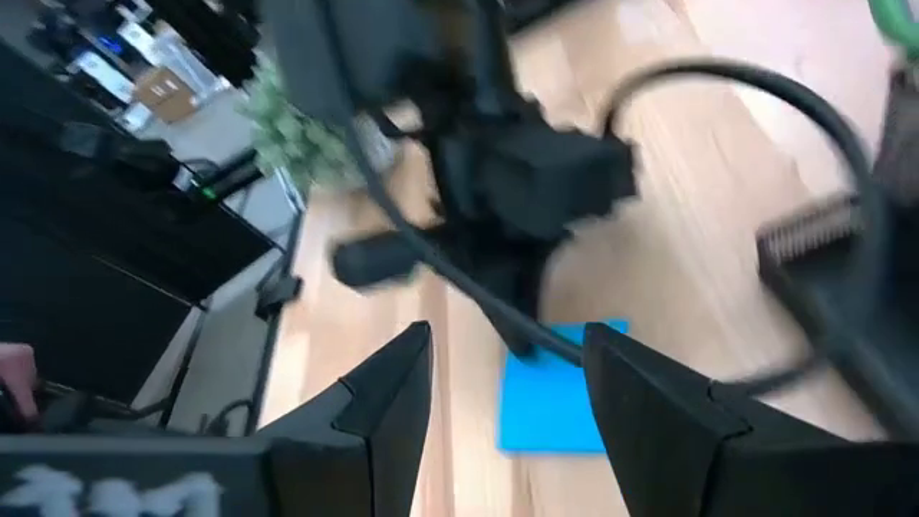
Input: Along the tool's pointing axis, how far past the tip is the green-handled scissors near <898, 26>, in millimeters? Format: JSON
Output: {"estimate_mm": 134}
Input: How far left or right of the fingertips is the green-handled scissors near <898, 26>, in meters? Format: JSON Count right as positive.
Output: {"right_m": 0.183}
